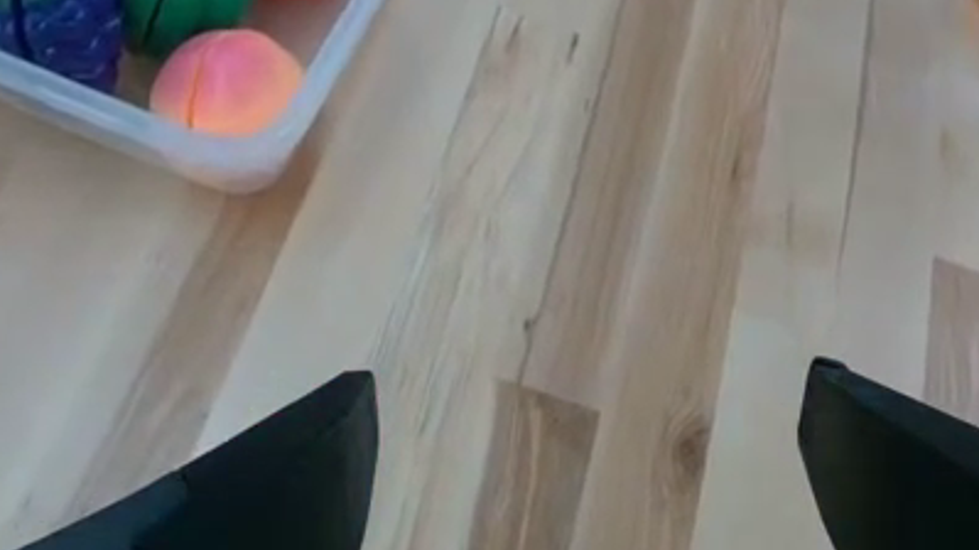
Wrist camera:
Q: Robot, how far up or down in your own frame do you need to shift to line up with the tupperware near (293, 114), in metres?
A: 0.016 meters up in the wrist view.
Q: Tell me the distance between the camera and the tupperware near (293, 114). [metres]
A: Roughly 0.240 meters from the viewpoint.
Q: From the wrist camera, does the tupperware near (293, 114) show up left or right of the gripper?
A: I'd say left.
